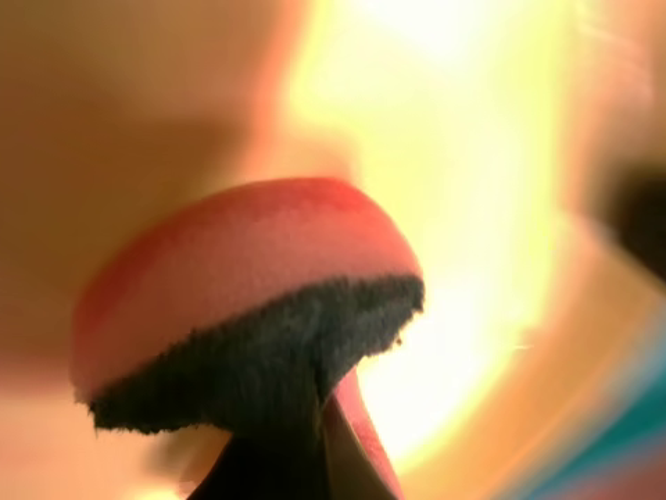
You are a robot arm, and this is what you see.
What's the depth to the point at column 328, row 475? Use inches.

Approx. 2.4 inches

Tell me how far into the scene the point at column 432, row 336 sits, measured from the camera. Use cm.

Approx. 10.8 centimetres

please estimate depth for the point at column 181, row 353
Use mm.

Approx. 66 millimetres

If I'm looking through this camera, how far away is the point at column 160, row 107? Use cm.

Approx. 5.9 centimetres

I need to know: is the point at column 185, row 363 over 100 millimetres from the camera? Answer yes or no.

No

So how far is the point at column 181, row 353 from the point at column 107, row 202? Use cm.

Approx. 2.5 centimetres

